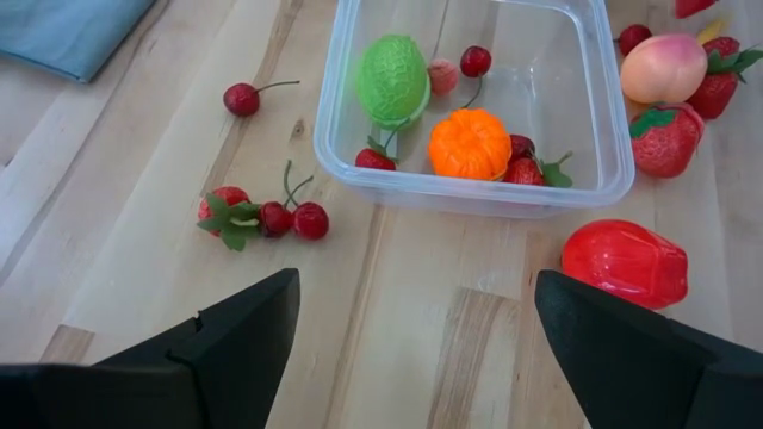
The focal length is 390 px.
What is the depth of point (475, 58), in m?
0.285
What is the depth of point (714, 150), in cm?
28.9
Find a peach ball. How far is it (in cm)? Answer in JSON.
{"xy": [664, 67], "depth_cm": 26.9}
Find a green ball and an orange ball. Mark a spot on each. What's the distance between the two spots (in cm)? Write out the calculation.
Green ball: at (392, 76), depth ≈ 24.0 cm
Orange ball: at (467, 143), depth ≈ 23.5 cm
Difference across the image ≈ 6.2 cm
Depth difference = 24.0 − 23.5 = 0.5 cm
Straight-line distance = √(difference across the image² + depth difference²) = √(6.2² + 0.5²) = 6.2 cm
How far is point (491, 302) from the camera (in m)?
0.239
